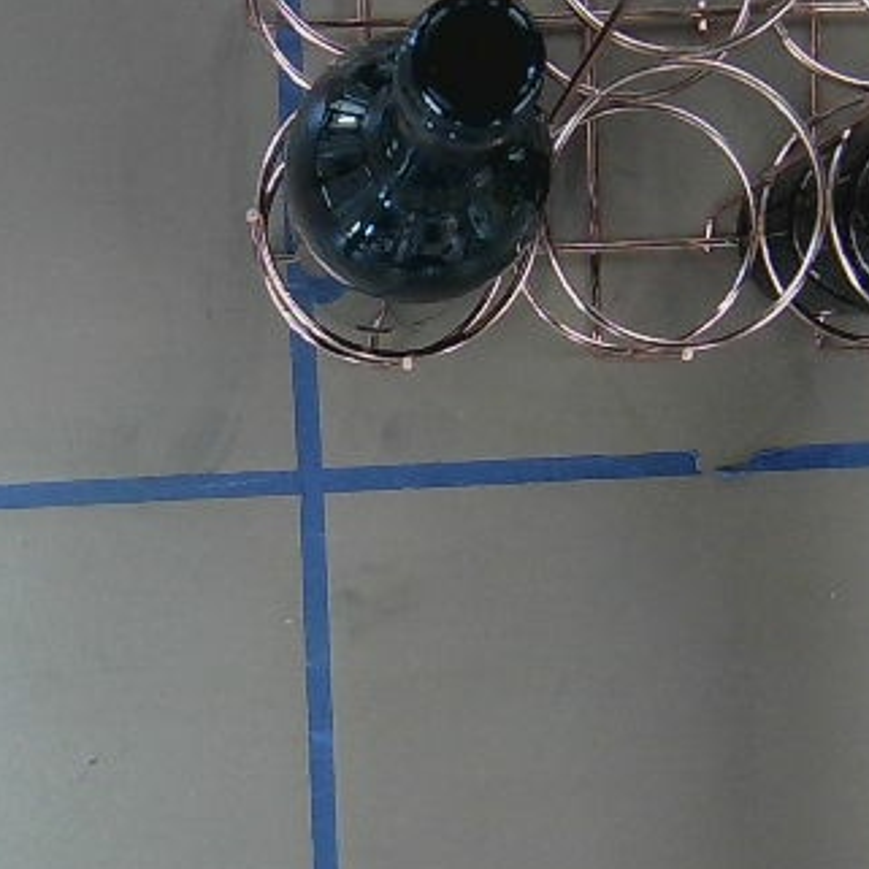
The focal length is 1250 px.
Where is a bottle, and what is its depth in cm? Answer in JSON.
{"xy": [418, 139], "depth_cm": 24.9}
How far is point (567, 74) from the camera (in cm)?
48.5
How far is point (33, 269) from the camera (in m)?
0.489
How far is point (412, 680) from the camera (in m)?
0.505
